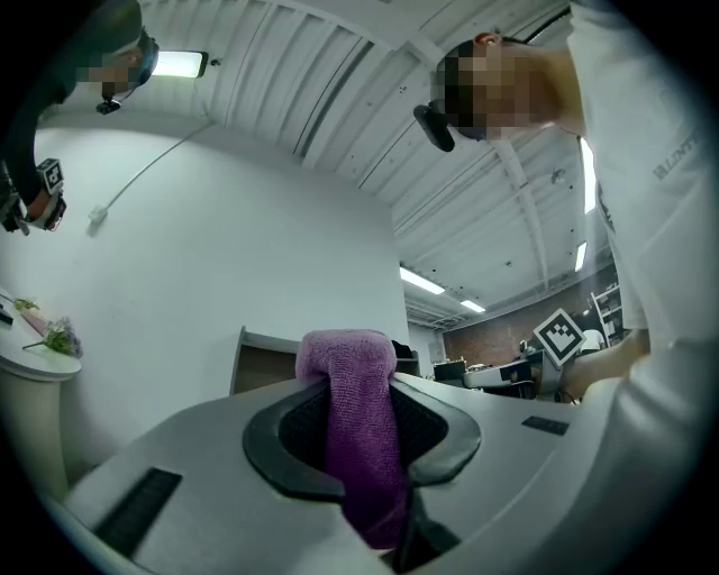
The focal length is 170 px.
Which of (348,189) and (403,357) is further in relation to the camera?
(348,189)

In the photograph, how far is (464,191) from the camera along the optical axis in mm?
1565

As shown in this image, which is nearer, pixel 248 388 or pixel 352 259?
pixel 248 388

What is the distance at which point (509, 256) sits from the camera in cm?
238.0

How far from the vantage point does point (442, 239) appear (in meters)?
2.20

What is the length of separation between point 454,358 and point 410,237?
14.319 ft

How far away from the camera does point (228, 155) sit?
33.65 inches

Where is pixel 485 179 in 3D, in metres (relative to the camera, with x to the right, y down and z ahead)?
(1.364, -1.175, 1.390)

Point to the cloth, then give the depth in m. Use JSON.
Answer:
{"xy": [356, 432], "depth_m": 0.086}

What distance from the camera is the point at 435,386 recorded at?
0.268 feet

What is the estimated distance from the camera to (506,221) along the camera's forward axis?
5.944 ft

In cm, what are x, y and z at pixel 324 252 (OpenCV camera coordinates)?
(-21.1, -21.6, 99.7)

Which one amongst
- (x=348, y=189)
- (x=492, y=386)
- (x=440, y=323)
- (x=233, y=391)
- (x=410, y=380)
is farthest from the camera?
(x=440, y=323)

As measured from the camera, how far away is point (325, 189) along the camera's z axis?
1273 mm

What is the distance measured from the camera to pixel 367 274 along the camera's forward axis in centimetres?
113.1

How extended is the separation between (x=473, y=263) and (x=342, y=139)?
2.69 m

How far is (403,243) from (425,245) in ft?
1.07

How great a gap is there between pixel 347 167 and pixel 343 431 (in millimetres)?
1847
